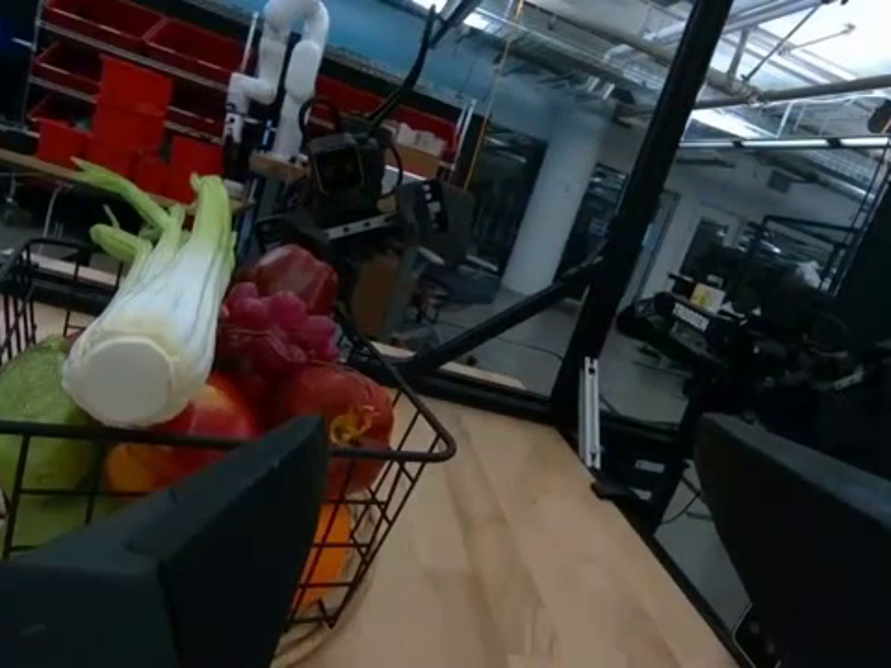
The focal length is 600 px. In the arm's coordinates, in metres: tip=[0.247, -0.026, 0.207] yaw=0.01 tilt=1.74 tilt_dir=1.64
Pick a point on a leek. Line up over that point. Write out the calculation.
Leek: pixel (142, 353)
Where the gripper would land: below the image
Gap right in the image ≈ -0.121 m
Gap up in the image ≈ 0.109 m
Image right, in the arm's axes = (cos(yaw), sin(yaw)) = (cos(0.01), sin(0.01)) = (1.000, 0.010)
Image up, in the arm's axes = (-sin(yaw), cos(yaw)) = (-0.010, 1.000)
Move = gap right × image right + gap up × image up = -0.121 × (1.000, 0.010) + 0.109 × (-0.010, 1.000) = (-0.122, 0.108) m
Goal = tip + move = (0.247, -0.026) + (-0.122, 0.108) = (0.125, 0.082) m
Distance to move = √((-0.122)² + 0.108²) = 0.163 m
Lined up before moving (within 0.02 m)? 0.163 ≥ 0.02, so no
